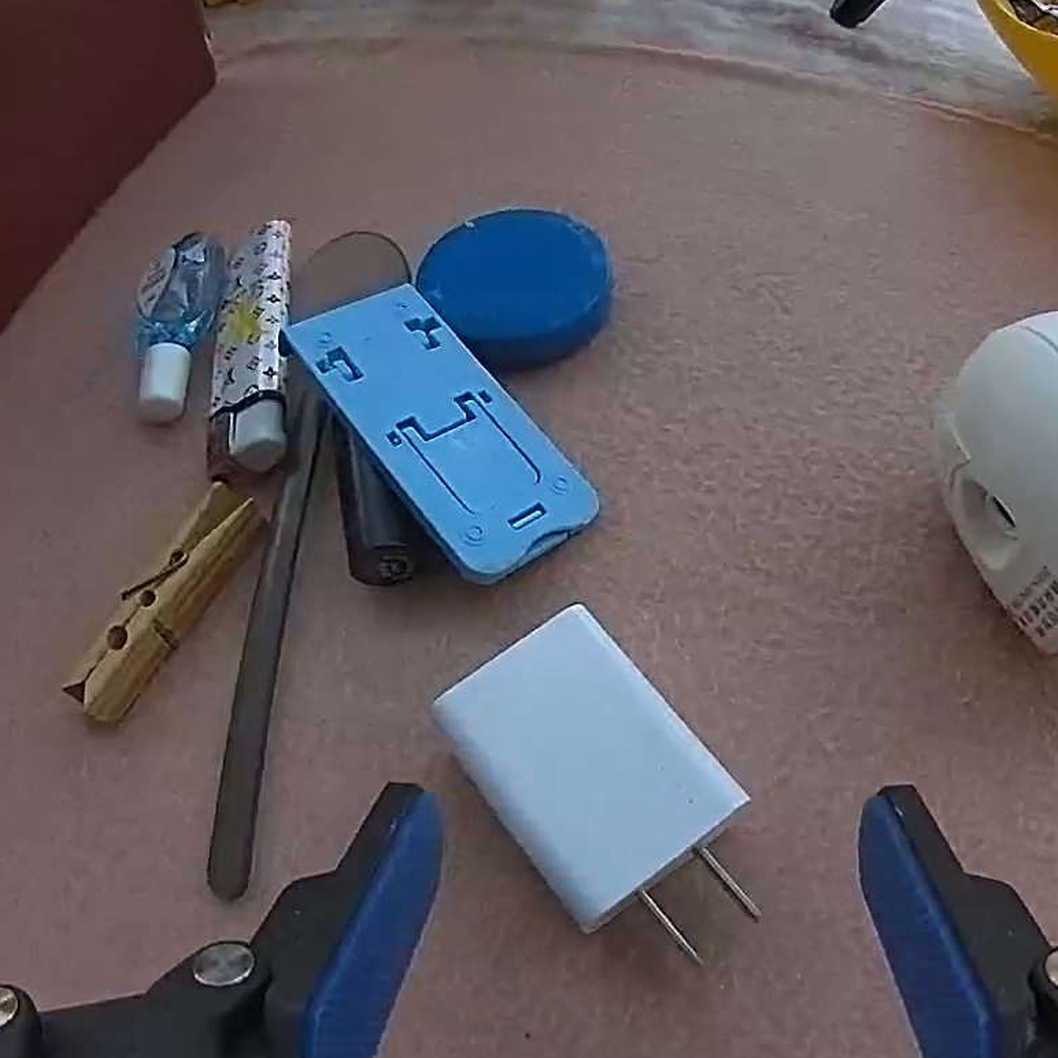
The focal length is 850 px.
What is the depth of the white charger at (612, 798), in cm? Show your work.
True size ~ 3.4 cm
Edge pixels: (530, 858), (696, 737)
Size in the image = sqrt((696 - 530)**2 + (858 - 737)**2) = 205 px
Distance from the camera = focal length * true size / size in the image = 850 * 3.4 / 205 = 14.1 cm
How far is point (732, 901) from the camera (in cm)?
14.7
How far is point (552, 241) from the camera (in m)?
0.205
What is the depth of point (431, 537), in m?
0.168
